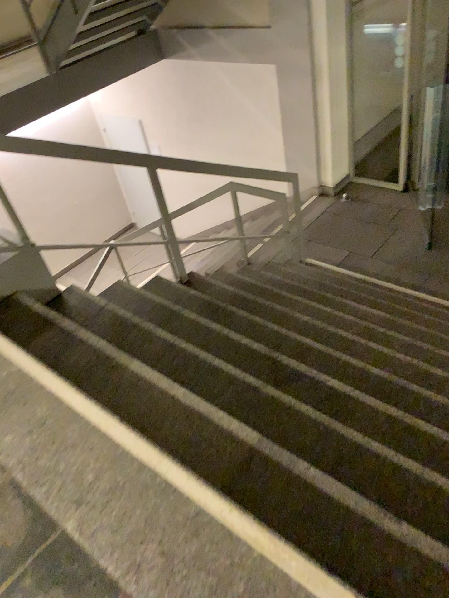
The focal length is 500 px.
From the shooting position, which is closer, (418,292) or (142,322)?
(142,322)

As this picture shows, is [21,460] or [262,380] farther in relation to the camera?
[262,380]

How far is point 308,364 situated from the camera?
2387 millimetres

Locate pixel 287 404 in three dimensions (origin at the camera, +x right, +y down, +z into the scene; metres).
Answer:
(0.25, 0.44, 1.96)

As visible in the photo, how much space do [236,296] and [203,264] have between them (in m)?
1.15

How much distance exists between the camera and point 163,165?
290cm

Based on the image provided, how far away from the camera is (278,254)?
4422 millimetres

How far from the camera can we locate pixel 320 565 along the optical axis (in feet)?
4.12

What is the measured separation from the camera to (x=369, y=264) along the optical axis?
474cm

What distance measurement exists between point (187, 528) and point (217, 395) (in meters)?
0.75

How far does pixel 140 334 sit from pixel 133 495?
1.09m

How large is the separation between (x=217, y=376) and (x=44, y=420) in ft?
2.45

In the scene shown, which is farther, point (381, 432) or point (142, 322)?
point (142, 322)

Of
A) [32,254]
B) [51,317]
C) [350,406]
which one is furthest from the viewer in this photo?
[32,254]

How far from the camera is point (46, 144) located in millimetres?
2473

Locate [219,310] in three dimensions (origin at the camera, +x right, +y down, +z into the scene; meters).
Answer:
(-0.02, 0.11, 2.90)

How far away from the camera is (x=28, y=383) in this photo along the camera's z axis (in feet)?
6.00

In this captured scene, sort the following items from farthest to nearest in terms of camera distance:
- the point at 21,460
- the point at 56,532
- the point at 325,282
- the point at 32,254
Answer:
the point at 325,282 > the point at 32,254 > the point at 21,460 > the point at 56,532

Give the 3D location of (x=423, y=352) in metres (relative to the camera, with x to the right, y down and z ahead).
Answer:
(1.10, 0.33, 2.74)

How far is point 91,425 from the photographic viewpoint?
5.32 ft

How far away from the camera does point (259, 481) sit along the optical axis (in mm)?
1538

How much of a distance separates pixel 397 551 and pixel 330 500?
22 cm

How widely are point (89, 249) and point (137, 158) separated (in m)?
0.59
